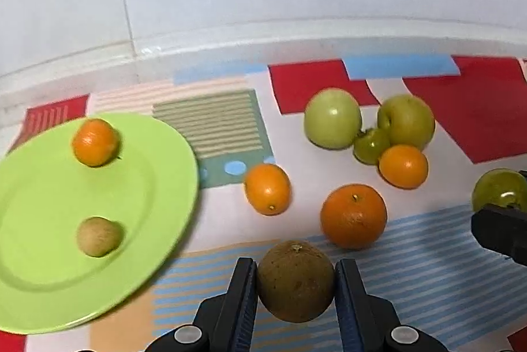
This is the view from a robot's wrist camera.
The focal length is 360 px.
If this photo were rotated a quarter turn clockwise, which part would the small green tomato seen at (371, 144) end up in, top or bottom? Format: JSON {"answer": "bottom"}
If a robot cleared objects in order of distance from the camera, farthest first, would the small brown round fruit seen at (294, 287) be cleared before the small green tomato seen at (371, 144)? Format: JSON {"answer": "no"}
If y counts upward from the bottom of the image, does max(y of the small green tomato seen at (371, 144), y of the small tan fruit seen at (99, 237)) equal the y of the small green tomato seen at (371, 144)? Format: JSON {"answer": "yes"}
Suppose I mirror this picture across its horizontal axis. Would the small tan fruit seen at (99, 237) then appear on the left or right? Format: JSON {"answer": "left"}
Is a leftward move in the image the correct choice for getting from the small tan fruit seen at (99, 237) to the small green tomato seen at (371, 144)? Format: JSON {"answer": "no"}
If both were identical tools, which would look larger to this wrist camera, the small green tomato seen at (371, 144) or the small brown round fruit seen at (294, 287)? Format: JSON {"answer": "the small brown round fruit"}
